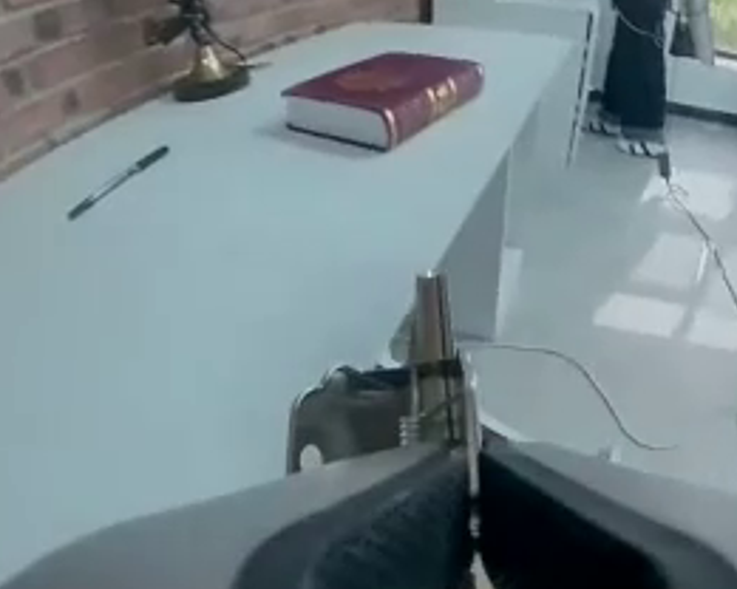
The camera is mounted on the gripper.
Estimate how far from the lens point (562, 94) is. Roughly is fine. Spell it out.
One thousand three hundred six millimetres
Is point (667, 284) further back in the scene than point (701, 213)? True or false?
False
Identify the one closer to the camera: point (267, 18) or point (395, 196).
Point (395, 196)
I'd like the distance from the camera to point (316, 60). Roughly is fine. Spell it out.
Seven hundred thirty-two millimetres
